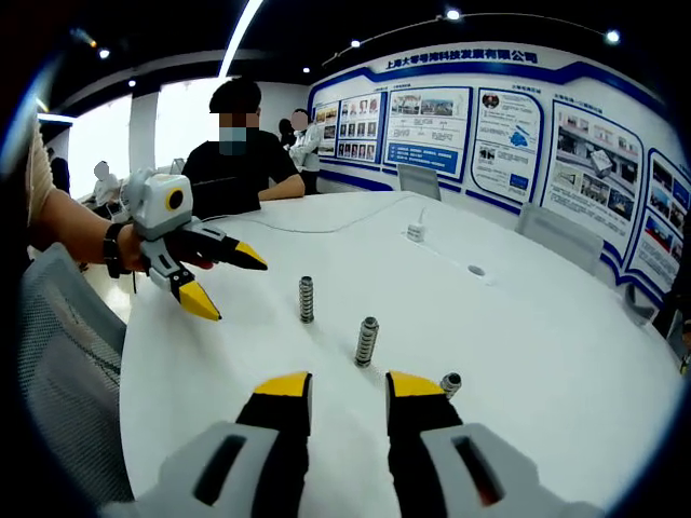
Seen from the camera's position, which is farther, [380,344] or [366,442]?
[380,344]

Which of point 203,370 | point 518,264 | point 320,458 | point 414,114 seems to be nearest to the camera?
point 320,458

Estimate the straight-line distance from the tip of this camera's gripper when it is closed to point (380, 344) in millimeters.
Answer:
118

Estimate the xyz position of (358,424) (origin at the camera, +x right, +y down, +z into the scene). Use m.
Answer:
(0.008, 0.129, 0.153)

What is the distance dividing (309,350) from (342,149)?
3830 millimetres

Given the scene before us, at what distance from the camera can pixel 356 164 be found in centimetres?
329.0

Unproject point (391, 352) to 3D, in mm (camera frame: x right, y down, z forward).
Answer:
(44, 91, 228)

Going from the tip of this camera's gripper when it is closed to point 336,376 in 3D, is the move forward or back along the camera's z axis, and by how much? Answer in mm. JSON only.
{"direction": "forward", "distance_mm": 71}

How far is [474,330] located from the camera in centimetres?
26.0

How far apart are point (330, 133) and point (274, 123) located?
54.84 inches

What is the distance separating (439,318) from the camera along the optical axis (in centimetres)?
28.0

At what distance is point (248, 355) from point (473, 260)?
46.7 cm

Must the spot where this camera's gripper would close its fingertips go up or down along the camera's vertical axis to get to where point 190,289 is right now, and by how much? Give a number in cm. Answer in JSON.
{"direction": "up", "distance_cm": 4.2}

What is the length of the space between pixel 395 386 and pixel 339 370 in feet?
0.42

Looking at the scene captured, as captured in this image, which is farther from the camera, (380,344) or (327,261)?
(327,261)

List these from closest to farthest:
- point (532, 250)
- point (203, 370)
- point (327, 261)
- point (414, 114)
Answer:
1. point (203, 370)
2. point (327, 261)
3. point (532, 250)
4. point (414, 114)

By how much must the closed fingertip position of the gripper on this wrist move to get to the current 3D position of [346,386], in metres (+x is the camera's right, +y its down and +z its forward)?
(-0.007, 0.048, 0.061)

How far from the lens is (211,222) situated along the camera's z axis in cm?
54.1

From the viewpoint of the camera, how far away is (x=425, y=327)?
0.26 m

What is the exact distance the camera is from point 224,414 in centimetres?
14.0

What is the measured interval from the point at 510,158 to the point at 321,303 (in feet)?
7.02

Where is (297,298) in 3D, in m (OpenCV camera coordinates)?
(-0.070, 0.043, 0.298)

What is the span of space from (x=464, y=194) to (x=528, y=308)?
2069mm

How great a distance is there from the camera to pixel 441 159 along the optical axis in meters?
2.10

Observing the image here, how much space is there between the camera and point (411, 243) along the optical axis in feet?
1.66

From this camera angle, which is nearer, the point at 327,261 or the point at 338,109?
the point at 327,261

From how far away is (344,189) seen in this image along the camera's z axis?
3726 mm
